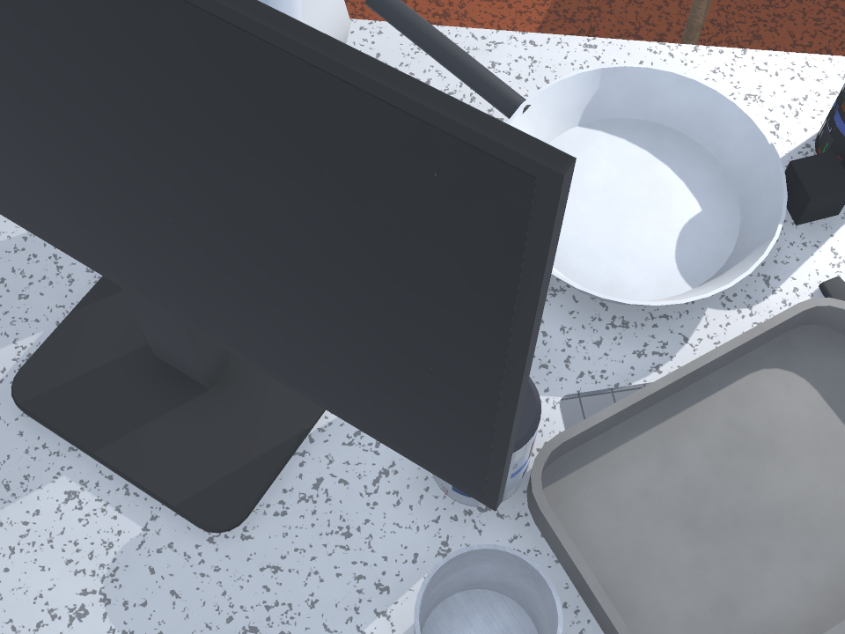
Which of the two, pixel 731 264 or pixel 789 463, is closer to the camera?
pixel 789 463

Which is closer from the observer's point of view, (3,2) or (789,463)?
(3,2)

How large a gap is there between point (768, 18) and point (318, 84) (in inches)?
77.72

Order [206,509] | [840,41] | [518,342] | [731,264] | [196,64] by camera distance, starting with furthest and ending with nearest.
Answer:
[840,41], [731,264], [206,509], [518,342], [196,64]

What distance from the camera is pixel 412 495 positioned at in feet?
2.625

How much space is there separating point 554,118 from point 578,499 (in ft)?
1.121

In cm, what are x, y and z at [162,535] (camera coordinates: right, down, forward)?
(-19.0, 16.0, 78.5)

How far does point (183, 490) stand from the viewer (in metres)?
0.791

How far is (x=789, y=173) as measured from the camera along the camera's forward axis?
35.50 inches

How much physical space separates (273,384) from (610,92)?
15.49 inches

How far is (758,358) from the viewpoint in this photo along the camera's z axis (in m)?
0.850

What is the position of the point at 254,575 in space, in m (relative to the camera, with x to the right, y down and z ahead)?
(-0.120, 0.186, 0.772)

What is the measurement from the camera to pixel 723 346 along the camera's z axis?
819mm

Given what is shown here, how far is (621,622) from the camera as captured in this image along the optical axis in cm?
72.2

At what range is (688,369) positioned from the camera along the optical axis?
2.659ft

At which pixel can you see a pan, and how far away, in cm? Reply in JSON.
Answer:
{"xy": [639, 173], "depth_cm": 93.2}

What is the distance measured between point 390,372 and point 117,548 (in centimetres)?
33.6

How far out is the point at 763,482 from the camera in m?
0.802
